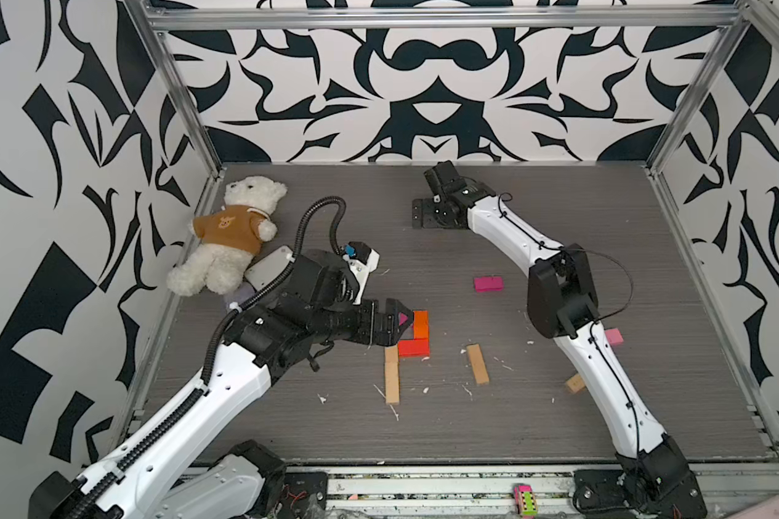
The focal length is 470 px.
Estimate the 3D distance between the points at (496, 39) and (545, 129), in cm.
29.6
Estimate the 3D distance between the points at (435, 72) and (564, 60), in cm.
29.2
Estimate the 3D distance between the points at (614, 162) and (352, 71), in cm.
74.3
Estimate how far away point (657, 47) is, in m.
1.02
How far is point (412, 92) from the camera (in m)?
1.11
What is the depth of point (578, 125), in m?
1.19
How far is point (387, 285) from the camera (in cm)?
102.3
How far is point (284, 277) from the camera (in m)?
0.60
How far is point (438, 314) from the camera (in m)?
0.96
